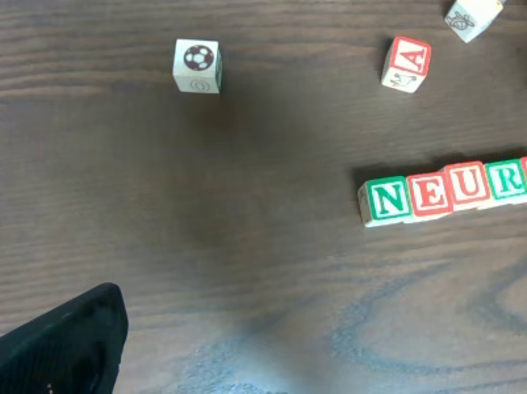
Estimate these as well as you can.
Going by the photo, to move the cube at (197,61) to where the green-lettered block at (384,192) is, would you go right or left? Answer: Right.
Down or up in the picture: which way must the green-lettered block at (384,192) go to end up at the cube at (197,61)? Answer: Up.
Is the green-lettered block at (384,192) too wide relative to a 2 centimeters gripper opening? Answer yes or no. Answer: Yes.
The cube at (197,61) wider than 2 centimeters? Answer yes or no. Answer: Yes.
